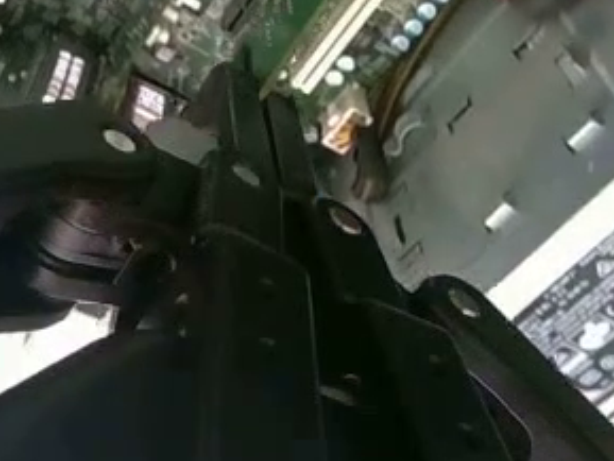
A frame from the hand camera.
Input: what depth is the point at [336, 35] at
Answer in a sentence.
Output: The depth of the point at [336, 35] is 361 mm.
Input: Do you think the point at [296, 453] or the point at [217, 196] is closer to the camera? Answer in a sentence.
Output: From the camera's viewpoint, the closer of the point at [296, 453] and the point at [217, 196] is the point at [296, 453].
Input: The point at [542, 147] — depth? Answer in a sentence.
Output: The point at [542, 147] is at a depth of 288 mm.
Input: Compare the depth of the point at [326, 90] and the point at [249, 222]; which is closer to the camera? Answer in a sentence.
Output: Comparing how far the point at [326, 90] and the point at [249, 222] are from the camera, the nearer is the point at [249, 222].
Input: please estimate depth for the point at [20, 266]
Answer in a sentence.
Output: In camera coordinates, the point at [20, 266] has a depth of 107 mm.
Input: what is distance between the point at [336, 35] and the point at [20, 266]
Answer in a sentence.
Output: The distance from the point at [336, 35] to the point at [20, 266] is 273 mm.
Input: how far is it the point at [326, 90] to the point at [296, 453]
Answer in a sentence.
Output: The vector from the point at [326, 90] to the point at [296, 453] has a length of 331 mm.
